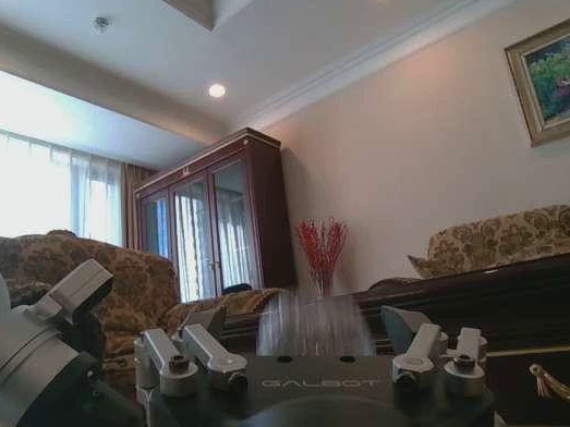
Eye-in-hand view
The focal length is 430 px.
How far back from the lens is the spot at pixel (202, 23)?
Estimated at 112 inches.
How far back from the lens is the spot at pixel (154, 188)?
Estimated at 159 inches.
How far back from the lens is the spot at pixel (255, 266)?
Estimated at 123 inches.
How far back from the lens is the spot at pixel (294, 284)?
Estimated at 126 inches.
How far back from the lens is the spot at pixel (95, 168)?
Estimated at 161 inches.
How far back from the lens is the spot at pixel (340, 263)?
Estimated at 124 inches.
